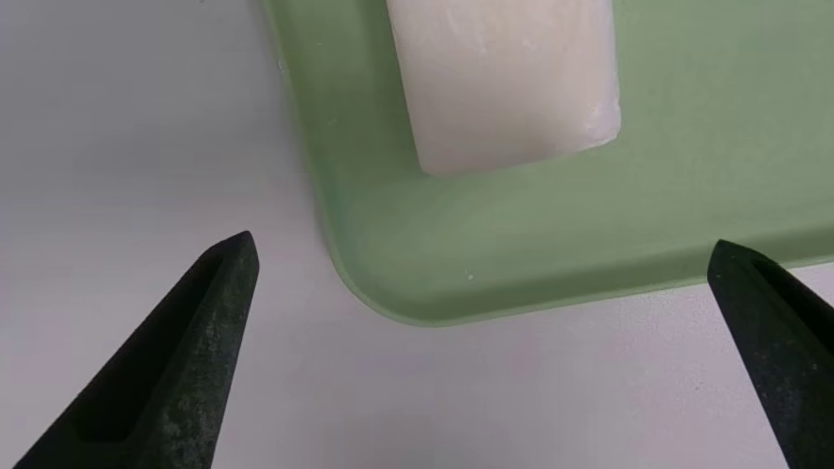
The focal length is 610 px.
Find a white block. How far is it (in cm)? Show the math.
Pixel: (496, 44)
Opposite edges: (396, 54), (615, 35)
Size in pixels = √((615 − 396)² + (54 − 35)²) = 220 px
Actual size ≈ 6.0 cm
Depth = focal length × actual size ÷ size in pixels = 610 × 6.0 ÷ 220 = 16.6 cm
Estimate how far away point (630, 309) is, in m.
0.221
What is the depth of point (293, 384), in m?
0.239
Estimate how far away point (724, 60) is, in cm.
18.9
